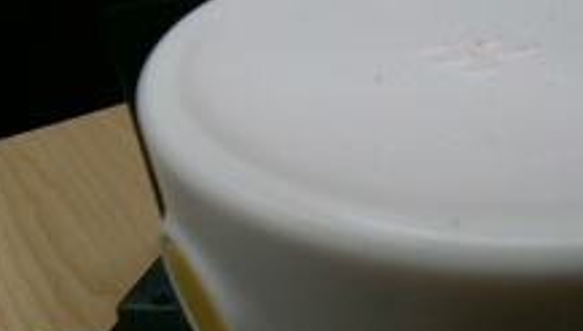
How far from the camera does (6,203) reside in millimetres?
420

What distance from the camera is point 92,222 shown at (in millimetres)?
397

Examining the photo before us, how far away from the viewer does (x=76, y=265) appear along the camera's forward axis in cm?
36.3

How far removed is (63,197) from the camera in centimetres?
42.2

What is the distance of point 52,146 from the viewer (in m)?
0.477

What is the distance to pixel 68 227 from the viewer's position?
15.56 inches

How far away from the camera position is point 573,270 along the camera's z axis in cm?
4.3

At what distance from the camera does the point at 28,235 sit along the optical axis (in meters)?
0.390

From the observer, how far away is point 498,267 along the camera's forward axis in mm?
44
